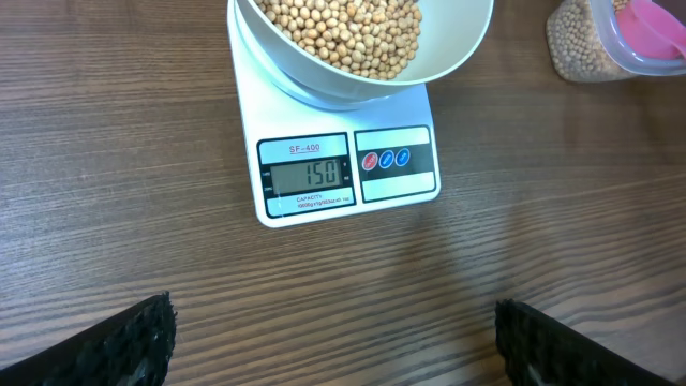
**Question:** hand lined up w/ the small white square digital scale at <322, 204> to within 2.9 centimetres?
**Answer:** no

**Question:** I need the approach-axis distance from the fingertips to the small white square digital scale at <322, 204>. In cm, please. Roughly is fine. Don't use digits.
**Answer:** sixteen centimetres

